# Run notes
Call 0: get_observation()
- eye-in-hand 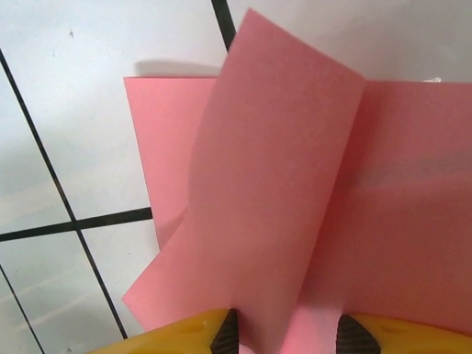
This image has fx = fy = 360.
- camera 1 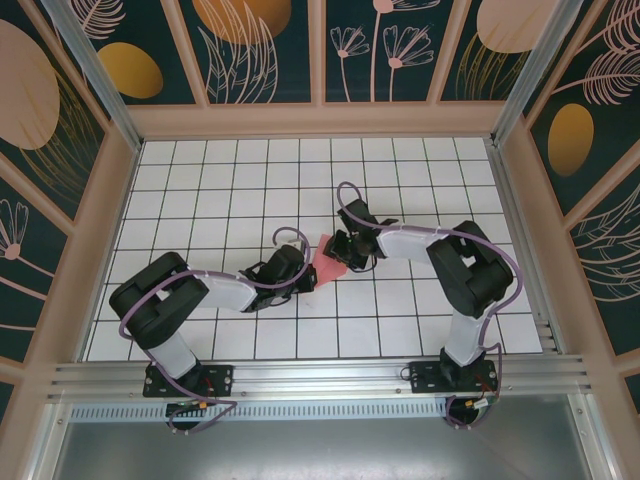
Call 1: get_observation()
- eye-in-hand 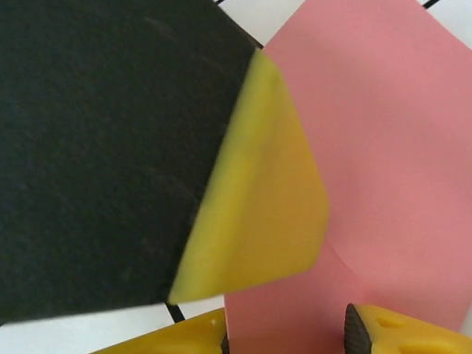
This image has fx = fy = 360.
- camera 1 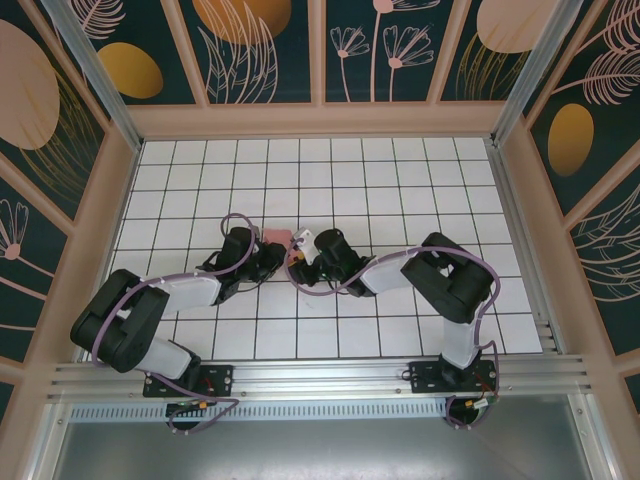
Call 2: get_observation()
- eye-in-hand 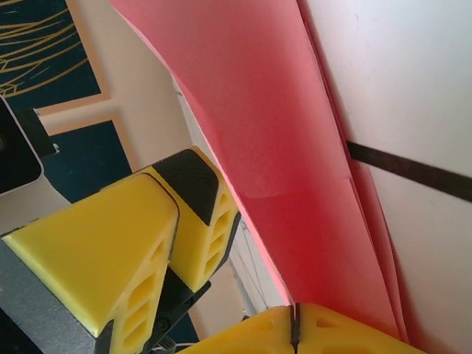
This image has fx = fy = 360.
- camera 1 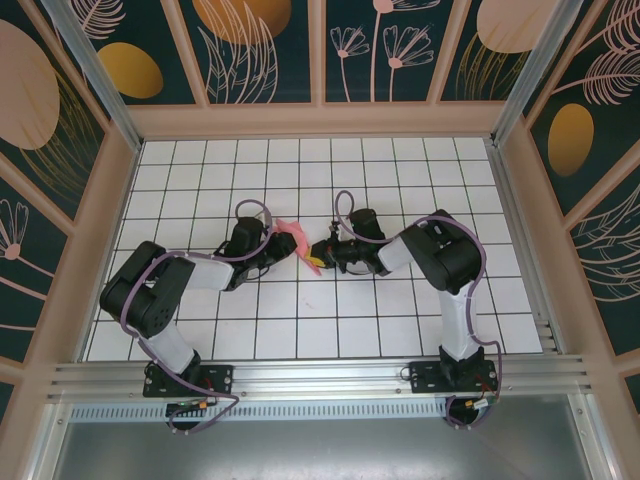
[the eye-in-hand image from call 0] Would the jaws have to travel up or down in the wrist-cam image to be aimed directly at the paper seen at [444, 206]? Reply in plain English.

The gripper should go up.

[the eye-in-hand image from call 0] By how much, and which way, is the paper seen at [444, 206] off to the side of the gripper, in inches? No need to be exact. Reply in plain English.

It comes to 1 inch right.

